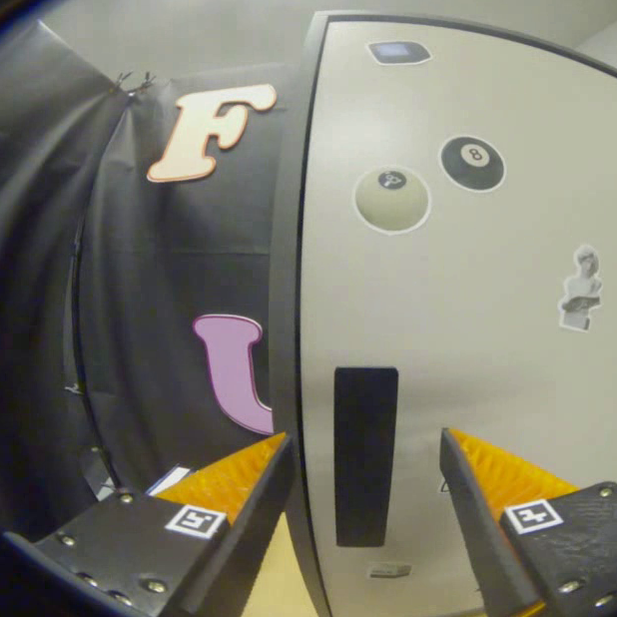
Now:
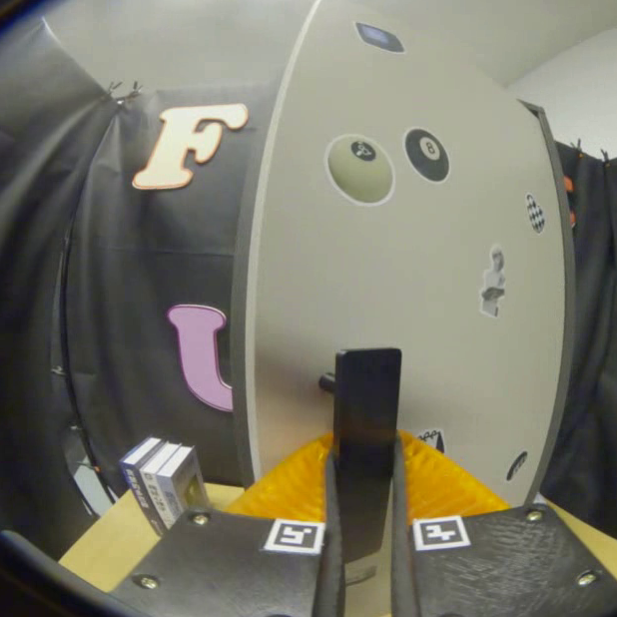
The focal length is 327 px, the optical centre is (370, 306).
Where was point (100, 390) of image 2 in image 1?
[120, 411]
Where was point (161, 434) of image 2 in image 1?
[193, 460]
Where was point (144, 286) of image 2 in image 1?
[165, 292]
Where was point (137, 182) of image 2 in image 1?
[152, 174]
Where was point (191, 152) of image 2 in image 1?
[213, 138]
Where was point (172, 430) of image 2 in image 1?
[205, 455]
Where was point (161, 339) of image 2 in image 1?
[187, 354]
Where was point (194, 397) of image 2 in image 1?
[228, 419]
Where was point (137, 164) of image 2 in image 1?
[152, 155]
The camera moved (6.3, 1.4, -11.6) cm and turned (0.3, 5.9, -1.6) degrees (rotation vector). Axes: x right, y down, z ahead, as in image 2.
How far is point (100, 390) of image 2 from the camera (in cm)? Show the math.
Same point in image 1: (120, 411)
Lens distortion: too large to triangulate
Depth: about 61.6 cm
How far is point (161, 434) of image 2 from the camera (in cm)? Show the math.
Same point in image 1: (193, 460)
Lens distortion: too large to triangulate
Depth: about 67.6 cm
